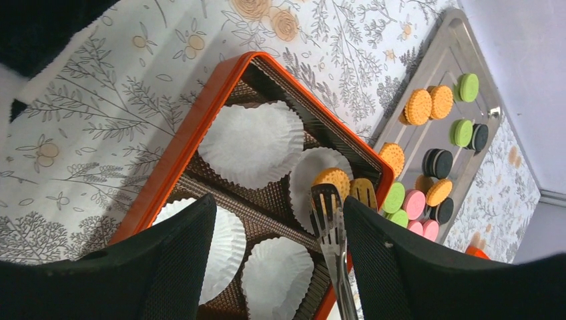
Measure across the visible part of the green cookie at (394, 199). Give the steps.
Actual span ≈ 4.3 cm
Edges: (388, 212), (402, 184)
Span in the image = √((402 - 388)² + (212 - 184)²) = 31 px
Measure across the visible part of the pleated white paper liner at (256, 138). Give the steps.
Actual span ≈ 8.1 cm
Edges: (231, 181), (279, 101)
Span in the image = √((279 - 231)² + (181 - 101)²) = 93 px
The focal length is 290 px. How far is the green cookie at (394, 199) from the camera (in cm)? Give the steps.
Distance from the camera = focal length · actual span / span in the image = 290 · 4.3 / 31 = 40.2 cm
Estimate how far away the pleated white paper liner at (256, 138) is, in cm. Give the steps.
Distance from the camera = focal length · actual span / span in the image = 290 · 8.1 / 93 = 25.3 cm
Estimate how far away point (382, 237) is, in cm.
9.3
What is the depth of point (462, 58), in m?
0.432
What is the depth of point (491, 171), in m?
0.564
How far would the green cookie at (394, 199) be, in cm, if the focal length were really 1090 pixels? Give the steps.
Distance from the camera = focal length · actual span / span in the image = 1090 · 4.3 / 31 = 151.2 cm
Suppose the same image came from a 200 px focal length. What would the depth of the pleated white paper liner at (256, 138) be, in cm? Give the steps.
Distance from the camera = focal length · actual span / span in the image = 200 · 8.1 / 93 = 17.4 cm
